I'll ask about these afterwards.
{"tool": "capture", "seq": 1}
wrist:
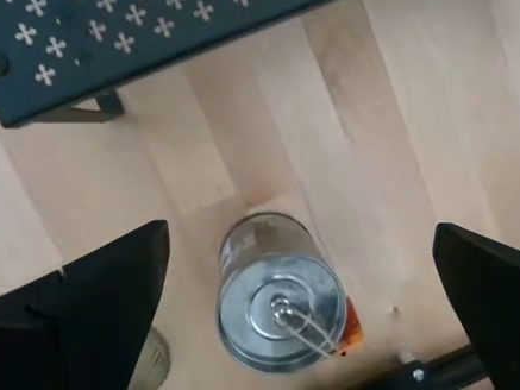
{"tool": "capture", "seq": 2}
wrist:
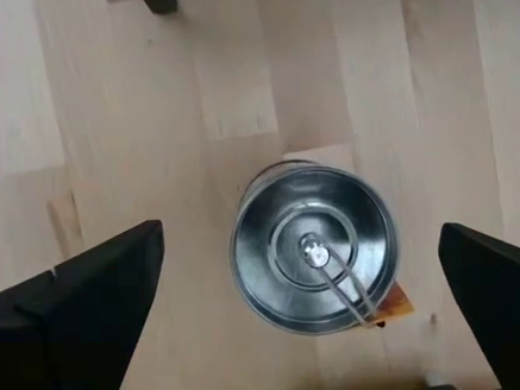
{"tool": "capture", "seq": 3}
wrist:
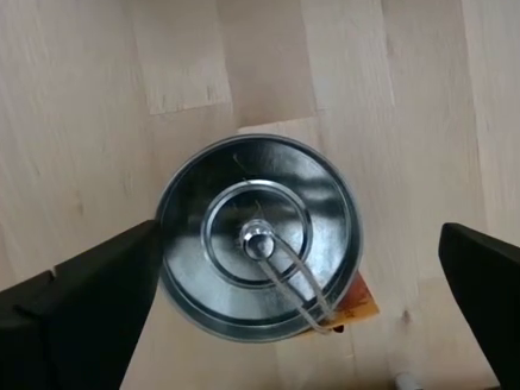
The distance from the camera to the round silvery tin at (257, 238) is 0.13 m.
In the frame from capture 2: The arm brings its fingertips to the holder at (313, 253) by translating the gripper 0.01 m to the right, 0.03 m down and 0.05 m forward.
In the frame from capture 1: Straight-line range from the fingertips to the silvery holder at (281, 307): 0.12 m.
